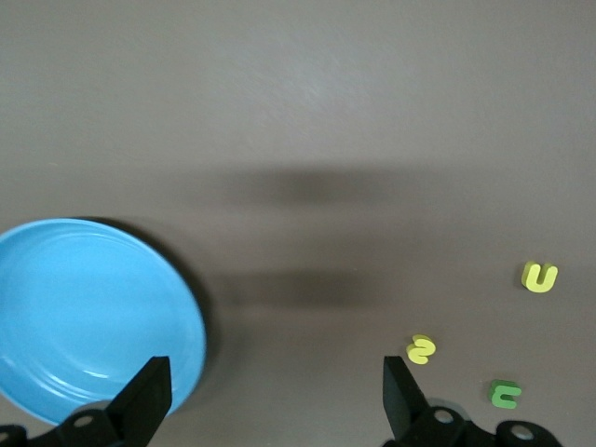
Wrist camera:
I need the distance from the fingertips to the blue plate seen at (92,317). (in m) Digits only. 0.228
